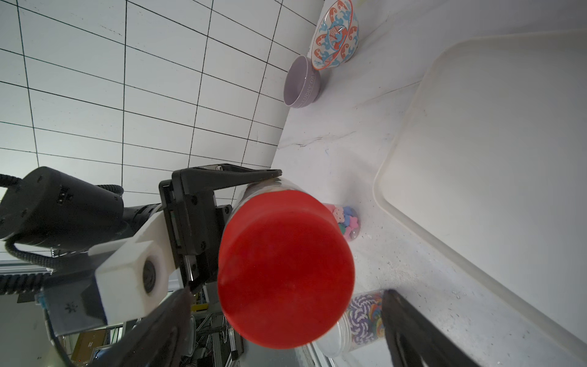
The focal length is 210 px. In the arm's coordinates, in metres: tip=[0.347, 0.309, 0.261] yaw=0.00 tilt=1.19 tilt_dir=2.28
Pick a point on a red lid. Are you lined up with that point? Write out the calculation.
Red lid: at (286, 266)
Spot straight below the gripper: (286, 300)
Error right in the image ~ 0.014 m
Error up in the image ~ 0.014 m
Image right, in the arm's axes = (cos(yaw), sin(yaw)) = (cos(0.00), sin(0.00)) = (1.000, 0.000)
Image up, in the arm's axes = (-sin(yaw), cos(yaw)) = (0.000, 1.000)
Move = error right * image right + error up * image up = 0.014 * (1.000, 0.000) + 0.014 * (0.000, 1.000) = (0.014, 0.014) m
New position = tip + move = (0.347, 0.309) + (0.014, 0.014) = (0.361, 0.323) m
Distance to move = sqrt(0.014**2 + 0.014**2) = 0.01980 m
Lined up (within 0.02 m)? 0.01980 < 0.02, so yes
